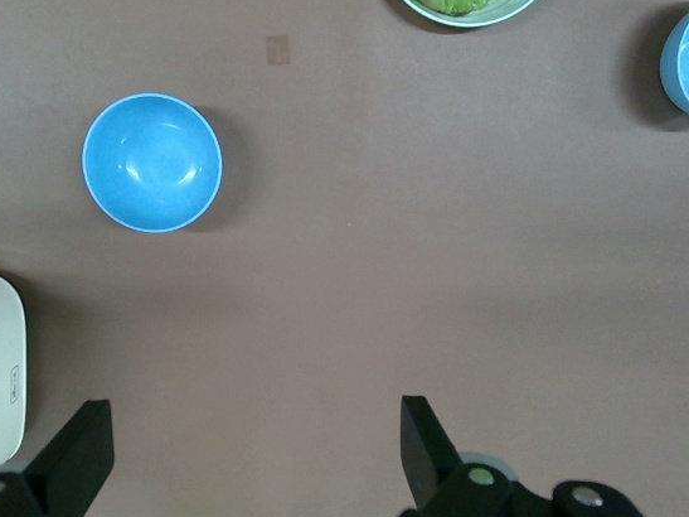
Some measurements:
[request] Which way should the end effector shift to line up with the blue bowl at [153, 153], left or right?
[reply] Left.
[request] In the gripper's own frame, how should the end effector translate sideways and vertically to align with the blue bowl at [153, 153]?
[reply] 136 mm to the left and 104 mm up.
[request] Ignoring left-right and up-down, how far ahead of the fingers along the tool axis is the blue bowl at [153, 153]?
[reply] Roughly 365 mm.
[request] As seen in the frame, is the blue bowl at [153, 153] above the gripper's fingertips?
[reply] Yes.
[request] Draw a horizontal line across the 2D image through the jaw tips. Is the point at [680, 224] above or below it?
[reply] Above.
